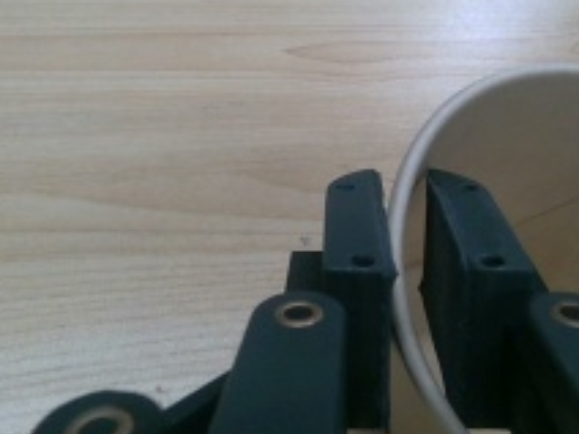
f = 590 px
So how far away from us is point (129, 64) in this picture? Looking through the camera, point (129, 64) is about 21.2 cm away.
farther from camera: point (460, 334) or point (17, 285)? Comparing point (17, 285) and point (460, 334), the more distant object is point (17, 285).
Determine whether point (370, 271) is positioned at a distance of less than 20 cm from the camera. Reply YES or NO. YES
